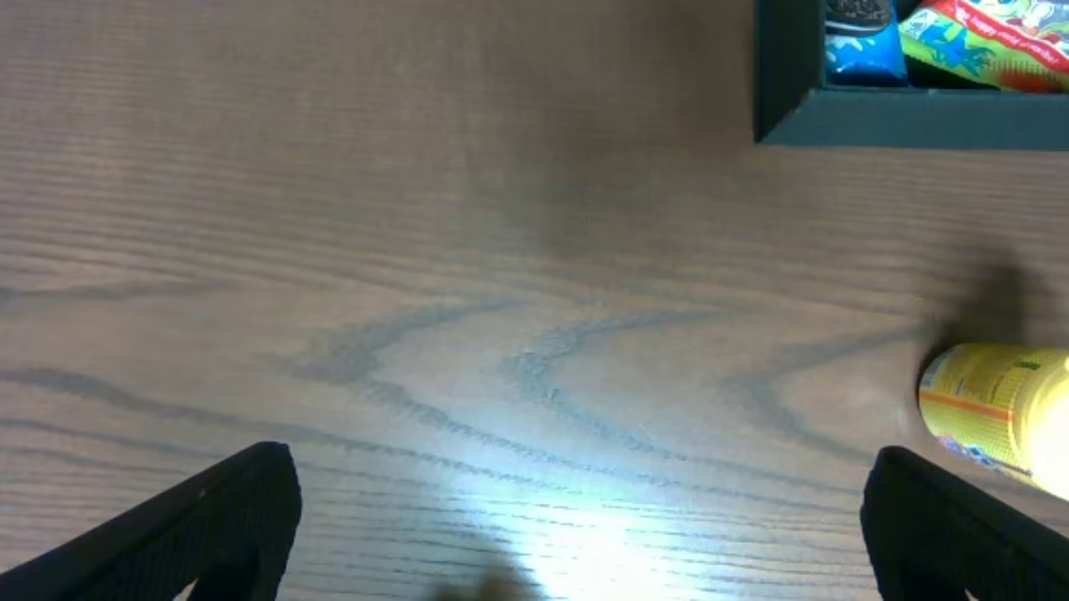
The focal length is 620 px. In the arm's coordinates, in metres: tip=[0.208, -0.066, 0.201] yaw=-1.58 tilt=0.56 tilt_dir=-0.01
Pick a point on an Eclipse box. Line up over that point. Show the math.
Eclipse box: pixel (812, 114)
Going straight down, the gripper lands at: (572, 371)
Error right in the picture ≈ 0.103 m
Error up in the picture ≈ 0.115 m
Picture right, in the arm's axes = (cos(yaw), sin(yaw)) = (cos(-1.58), sin(-1.58)) = (-0.009, -1.000)
Picture up, in the arm's axes = (-sin(yaw), cos(yaw)) = (1.000, -0.009)
Move = error right · picture right + error up · picture up = 0.103 · (-0.009, -1.000) + 0.115 · (1.000, -0.009) = (0.114, -0.104) m
New position = tip + move = (0.208, -0.066) + (0.114, -0.104) = (0.322, -0.170) m
Length of the move = √(0.114² + (-0.104)²) = 0.154 m
Lined up before the move (within 0.02 m)? 0.154 ≥ 0.02, so no
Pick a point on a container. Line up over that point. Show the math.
Container: pixel (1056, 418)
Going straight down, the gripper lands at: (572, 371)
Error right in the picture ≈ 0.170 m
Error up in the picture ≈ -0.007 m
Picture right, in the arm's axes = (cos(yaw), sin(yaw)) = (cos(-1.58), sin(-1.58)) = (-0.009, -1.000)
Picture up, in the arm's axes = (-sin(yaw), cos(yaw)) = (1.000, -0.009)
Move = error right · picture right + error up · picture up = 0.170 · (-0.009, -1.000) + (-0.007) · (1.000, -0.009) = (-0.009, -0.170) m
New position = tip + move = (0.208, -0.066) + (-0.009, -0.170) = (0.199, -0.236) m
Length of the move = √((-0.009)² + (-0.170)²) = 0.170 m
Lined up before the move (within 0.02 m)? 0.170 ≥ 0.02, so no
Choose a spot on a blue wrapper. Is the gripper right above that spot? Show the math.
Blue wrapper: pixel (863, 52)
Going straight down, the gripper lands at: (572, 371)
Error right in the picture ≈ 0.122 m
Error up in the picture ≈ 0.139 m
Picture right, in the arm's axes = (cos(yaw), sin(yaw)) = (cos(-1.58), sin(-1.58)) = (-0.009, -1.000)
Picture up, in the arm's axes = (-sin(yaw), cos(yaw)) = (1.000, -0.009)
Move = error right · picture right + error up · picture up = 0.122 · (-0.009, -1.000) + 0.139 · (1.000, -0.009) = (0.138, -0.123) m
New position = tip + move = (0.208, -0.066) + (0.138, -0.123) = (0.346, -0.189) m
Length of the move = √(0.138² + (-0.123)²) = 0.185 m
Lined up (within 0.02 m)? 0.185 ≥ 0.02, so no
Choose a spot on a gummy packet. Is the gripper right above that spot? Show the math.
Gummy packet: pixel (1035, 21)
Going straight down, the gripper lands at: (572, 371)
Error right in the picture ≈ 0.204 m
Error up in the picture ≈ 0.159 m
Picture right, in the arm's axes = (cos(yaw), sin(yaw)) = (cos(-1.58), sin(-1.58)) = (-0.009, -1.000)
Picture up, in the arm's axes = (-sin(yaw), cos(yaw)) = (1.000, -0.009)
Move = error right · picture right + error up · picture up = 0.204 · (-0.009, -1.000) + 0.159 · (1.000, -0.009) = (0.157, -0.205) m
New position = tip + move = (0.208, -0.066) + (0.157, -0.205) = (0.365, -0.271) m
Length of the move = √(0.157² + (-0.205)²) = 0.258 m
Lined up (within 0.02 m)? 0.258 ≥ 0.02, so no
